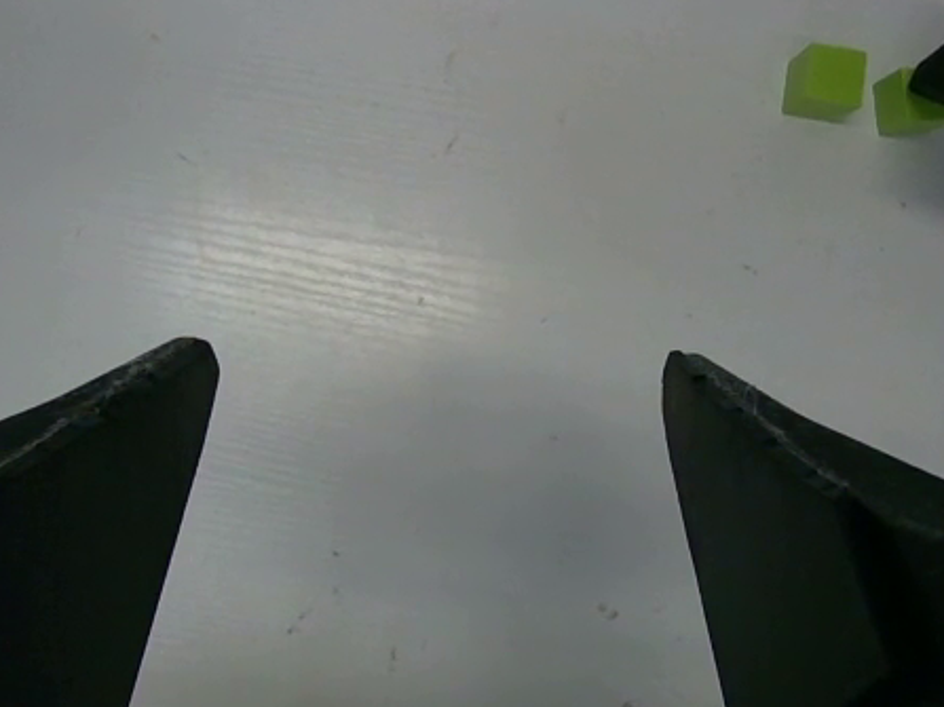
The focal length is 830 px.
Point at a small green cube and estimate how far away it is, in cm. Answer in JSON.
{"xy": [826, 79], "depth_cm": 35.3}
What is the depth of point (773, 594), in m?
0.095
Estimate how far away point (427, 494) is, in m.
0.354
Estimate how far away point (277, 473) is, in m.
0.352
